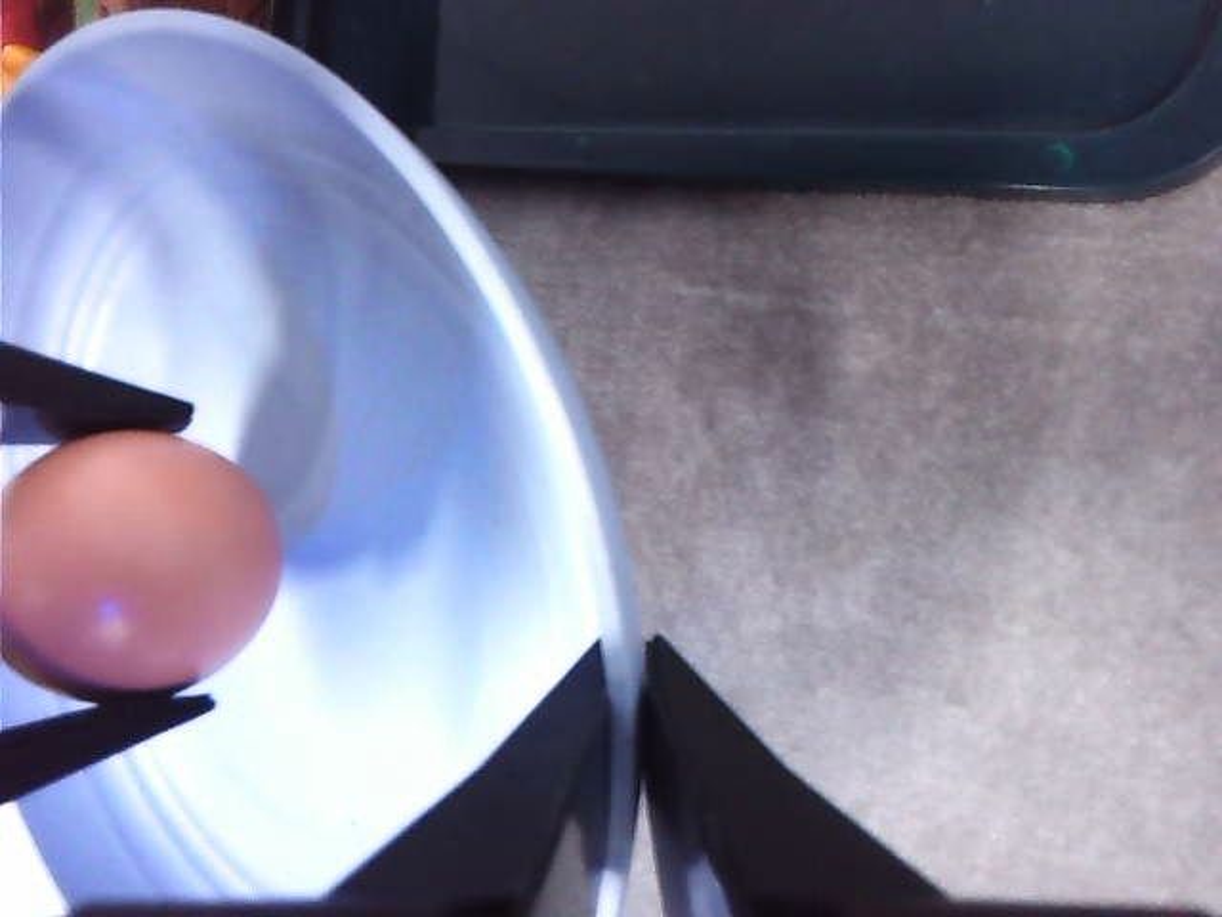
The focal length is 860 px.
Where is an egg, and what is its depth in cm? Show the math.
Pixel: (134, 558)
Edges: (141, 432), (141, 690)
Span in pixels = 690 - 432 = 258 px
Physical span ≈ 4.4 cm
Depth = focal length · physical span / span in pixels = 860 · 4.4 / 258 = 14.7 cm
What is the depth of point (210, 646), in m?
0.15
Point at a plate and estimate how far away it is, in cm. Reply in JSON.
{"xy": [480, 383], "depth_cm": 14.0}
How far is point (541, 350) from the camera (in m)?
0.10
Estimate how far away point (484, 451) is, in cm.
14.3
